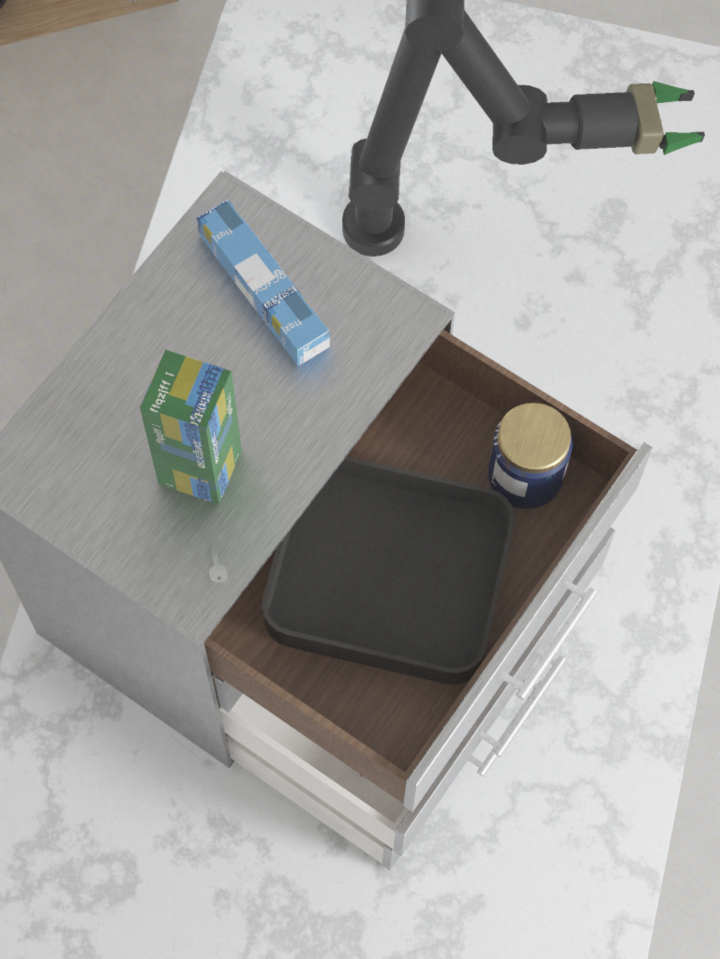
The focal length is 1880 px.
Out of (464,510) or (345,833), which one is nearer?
(464,510)

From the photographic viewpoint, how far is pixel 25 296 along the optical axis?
365.0cm

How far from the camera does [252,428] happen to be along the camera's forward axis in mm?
2049

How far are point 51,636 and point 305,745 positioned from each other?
1.274 feet

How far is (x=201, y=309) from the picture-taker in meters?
2.104

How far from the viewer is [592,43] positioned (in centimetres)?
288.2

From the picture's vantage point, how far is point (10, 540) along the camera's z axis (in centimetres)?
211.6

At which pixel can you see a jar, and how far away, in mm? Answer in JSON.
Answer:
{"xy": [530, 455], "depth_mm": 2053}

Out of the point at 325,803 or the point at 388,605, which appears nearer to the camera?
the point at 388,605

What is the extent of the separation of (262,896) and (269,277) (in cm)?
81.4

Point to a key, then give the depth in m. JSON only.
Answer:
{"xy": [217, 568], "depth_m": 1.985}

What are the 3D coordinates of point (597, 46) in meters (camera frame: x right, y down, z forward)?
(0.363, -0.663, 2.880)

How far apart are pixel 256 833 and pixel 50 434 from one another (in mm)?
659

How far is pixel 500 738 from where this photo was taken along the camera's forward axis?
2394mm

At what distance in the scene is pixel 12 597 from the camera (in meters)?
3.416

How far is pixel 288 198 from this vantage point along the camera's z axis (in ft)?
9.104

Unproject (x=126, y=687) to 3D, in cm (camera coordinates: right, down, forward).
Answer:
(-30.2, 27.0, 243.5)

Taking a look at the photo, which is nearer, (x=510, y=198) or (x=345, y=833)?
(x=345, y=833)

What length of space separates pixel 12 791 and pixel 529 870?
67.3cm
